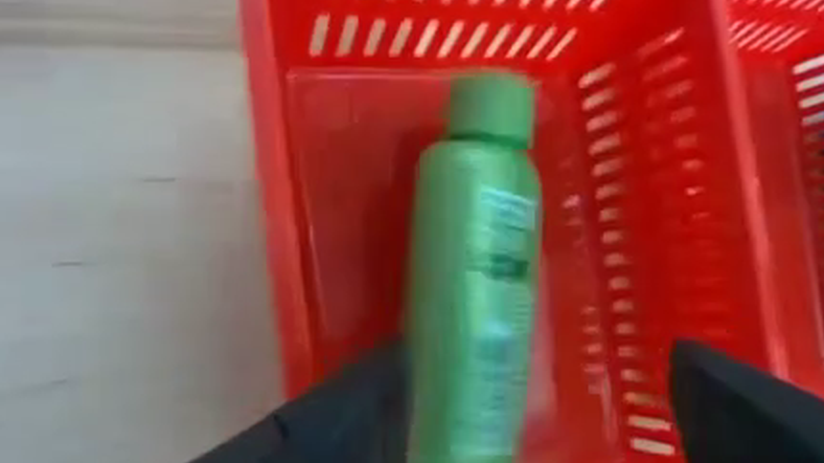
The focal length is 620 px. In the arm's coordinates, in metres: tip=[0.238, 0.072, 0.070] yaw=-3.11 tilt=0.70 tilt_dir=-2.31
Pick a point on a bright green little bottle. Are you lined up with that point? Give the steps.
Bright green little bottle: at (476, 278)
Going straight down, the gripper lands at: (453, 359)
Error right in the picture ≈ 0.005 m
Error up in the picture ≈ 0.018 m
Picture right, in the arm's axes = (cos(yaw), sin(yaw)) = (cos(-3.11), sin(-3.11)) = (-1.000, -0.032)
Picture up, in the arm's axes = (-sin(yaw), cos(yaw)) = (0.032, -1.000)
Move = error right · picture right + error up · picture up = 0.005 · (-1.000, -0.032) + 0.018 · (0.032, -1.000) = (-0.004, -0.018) m
New position = tip + move = (0.238, 0.072) + (-0.004, -0.018) = (0.234, 0.054) m
Distance to move = √((-0.004)² + (-0.018)²) = 0.018 m
Lined up (within 0.02 m)? 0.018 < 0.02, so yes
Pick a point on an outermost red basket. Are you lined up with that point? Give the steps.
Outermost red basket: at (637, 154)
Going straight down, the gripper lands at: (453, 359)
Error right in the picture ≈ 0.061 m
Error up in the picture ≈ 0.057 m
Picture right, in the arm's axes = (cos(yaw), sin(yaw)) = (cos(-3.11), sin(-3.11)) = (-1.000, -0.032)
Picture up, in the arm's axes = (-sin(yaw), cos(yaw)) = (0.032, -1.000)
Move = error right · picture right + error up · picture up = 0.061 · (-1.000, -0.032) + 0.057 · (0.032, -1.000) = (-0.059, -0.059) m
New position = tip + move = (0.238, 0.072) + (-0.059, -0.059) = (0.179, 0.013) m
Distance to move = √((-0.059)² + (-0.059)²) = 0.083 m
Lined up (within 0.02 m)? 0.083 ≥ 0.02, so no
